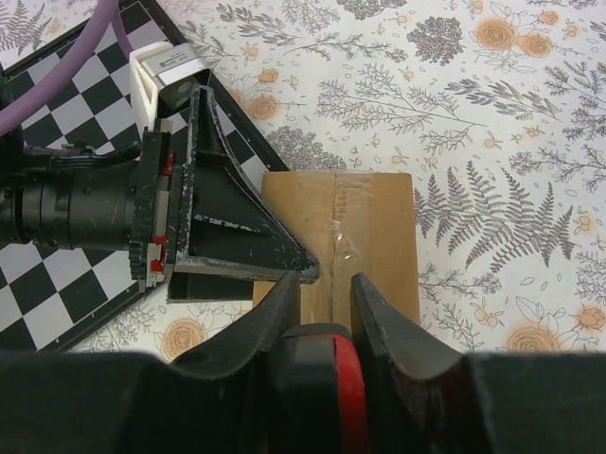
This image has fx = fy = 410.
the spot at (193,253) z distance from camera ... 208 mm
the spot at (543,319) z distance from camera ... 319 mm
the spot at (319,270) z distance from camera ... 241 mm
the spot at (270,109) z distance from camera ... 422 mm
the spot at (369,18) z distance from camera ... 440 mm
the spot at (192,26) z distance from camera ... 474 mm
